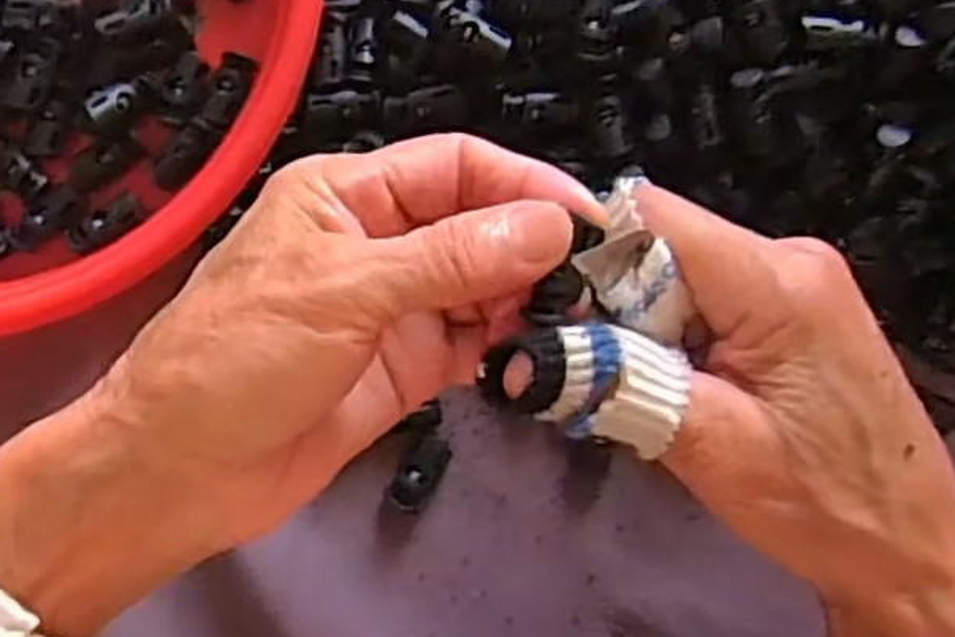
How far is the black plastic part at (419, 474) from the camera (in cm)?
33.7
